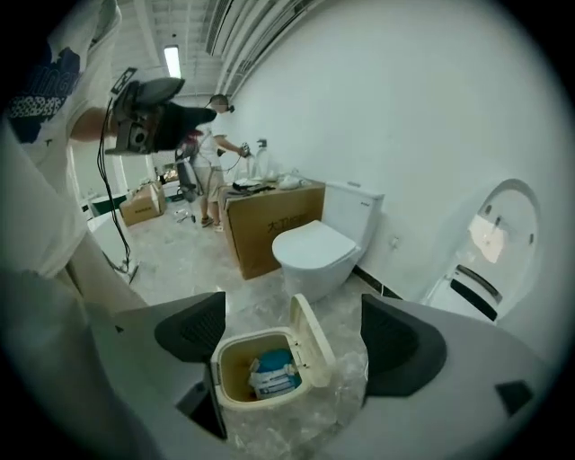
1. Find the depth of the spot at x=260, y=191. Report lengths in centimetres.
84.0 cm
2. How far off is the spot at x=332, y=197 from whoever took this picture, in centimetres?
82.1 cm
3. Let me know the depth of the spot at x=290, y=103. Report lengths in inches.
45.1 in
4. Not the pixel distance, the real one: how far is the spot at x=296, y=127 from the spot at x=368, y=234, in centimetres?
124.8 cm
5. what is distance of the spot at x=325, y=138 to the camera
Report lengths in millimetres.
961 mm
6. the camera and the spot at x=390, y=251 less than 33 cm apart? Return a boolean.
false
